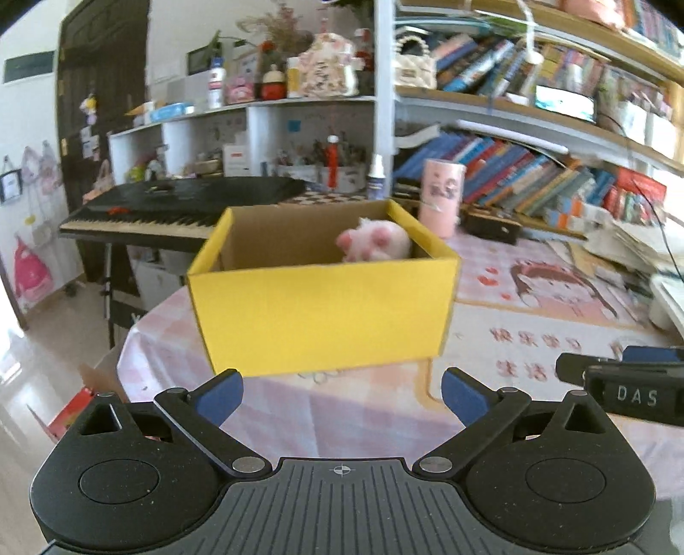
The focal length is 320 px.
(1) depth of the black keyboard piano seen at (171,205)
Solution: Approximately 77cm.
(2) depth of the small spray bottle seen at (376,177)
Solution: Approximately 61cm.
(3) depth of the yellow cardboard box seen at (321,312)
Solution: Approximately 27cm.
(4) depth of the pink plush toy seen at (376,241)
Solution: Approximately 33cm.
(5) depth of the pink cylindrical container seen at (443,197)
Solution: Approximately 59cm.
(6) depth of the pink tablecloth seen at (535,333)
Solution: Approximately 36cm.
